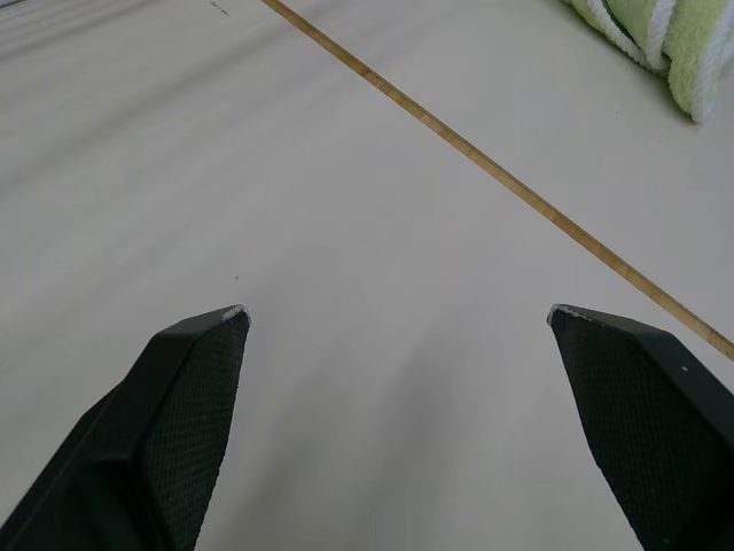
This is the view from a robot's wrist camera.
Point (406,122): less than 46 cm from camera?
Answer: yes
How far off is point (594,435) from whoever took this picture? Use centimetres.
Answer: approx. 8.4 cm
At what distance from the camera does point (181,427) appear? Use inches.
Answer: approx. 2.6 in
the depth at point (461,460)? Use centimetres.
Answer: approx. 15.4 cm
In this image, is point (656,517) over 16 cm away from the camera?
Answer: no
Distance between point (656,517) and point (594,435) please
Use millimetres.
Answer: approx. 18 mm
